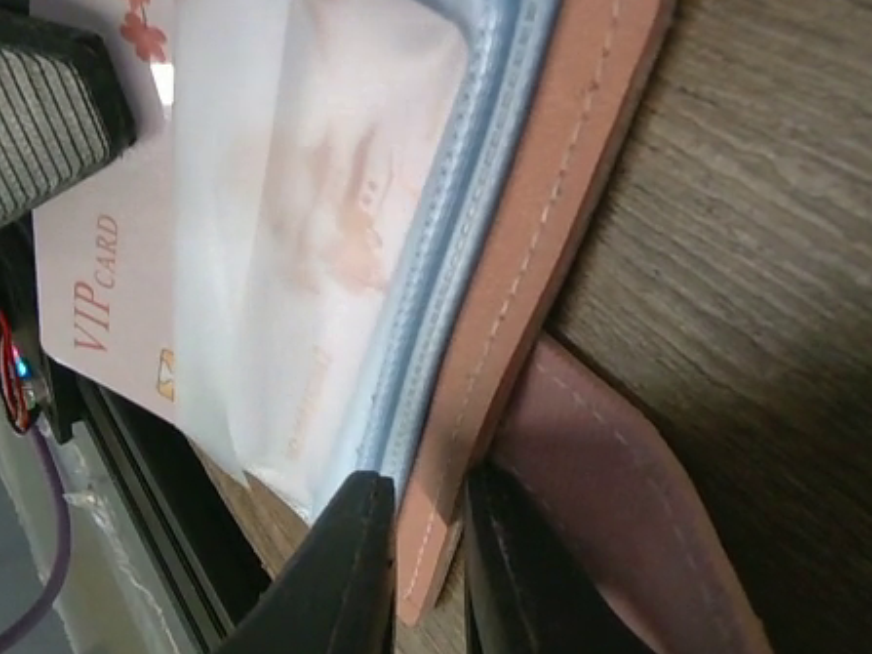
In the image, the open card holder at x=588, y=45 is, relative to the white card at x=139, y=243, on the right.
the open card holder at x=588, y=45 is the destination; in depth from the camera, the white card at x=139, y=243 goes closer
Vertical direction in the photo, the white card at x=139, y=243 to the open card holder at x=588, y=45: up.
